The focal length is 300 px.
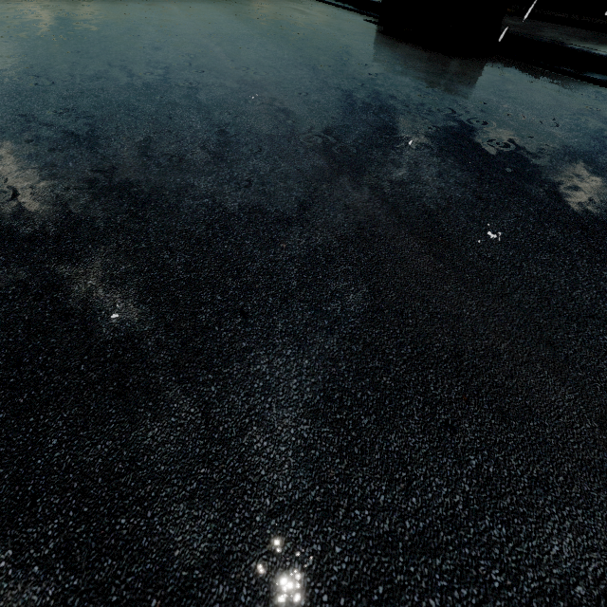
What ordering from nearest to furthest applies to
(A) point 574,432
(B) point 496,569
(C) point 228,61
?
(B) point 496,569, (A) point 574,432, (C) point 228,61

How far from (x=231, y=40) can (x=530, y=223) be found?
245 inches

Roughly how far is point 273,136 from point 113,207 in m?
1.58

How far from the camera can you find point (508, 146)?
292 cm

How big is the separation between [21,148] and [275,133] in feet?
6.74

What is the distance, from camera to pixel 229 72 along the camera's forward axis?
4.14 meters

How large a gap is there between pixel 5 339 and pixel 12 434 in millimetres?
465

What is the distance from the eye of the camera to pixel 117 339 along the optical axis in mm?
1304

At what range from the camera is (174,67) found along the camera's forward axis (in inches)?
164

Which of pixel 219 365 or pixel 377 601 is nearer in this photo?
pixel 377 601

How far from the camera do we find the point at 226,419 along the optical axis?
3.62ft

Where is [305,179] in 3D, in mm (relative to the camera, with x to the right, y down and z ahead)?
(18, -937, 2297)

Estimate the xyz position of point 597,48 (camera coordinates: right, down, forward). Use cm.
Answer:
(516, -446, 532)

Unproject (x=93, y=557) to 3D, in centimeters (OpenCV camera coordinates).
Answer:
(-58, 70, 84)

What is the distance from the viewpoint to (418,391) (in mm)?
1215

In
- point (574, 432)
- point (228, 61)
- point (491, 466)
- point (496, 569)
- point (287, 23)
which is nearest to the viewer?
point (496, 569)

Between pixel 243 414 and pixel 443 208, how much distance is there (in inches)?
75.0

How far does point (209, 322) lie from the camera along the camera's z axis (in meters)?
1.38

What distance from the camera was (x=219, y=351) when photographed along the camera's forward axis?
1.29 metres

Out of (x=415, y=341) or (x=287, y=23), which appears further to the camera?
(x=287, y=23)

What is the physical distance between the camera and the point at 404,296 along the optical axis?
1.55 meters

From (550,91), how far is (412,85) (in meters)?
2.03

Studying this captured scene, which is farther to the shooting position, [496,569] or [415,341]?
[415,341]
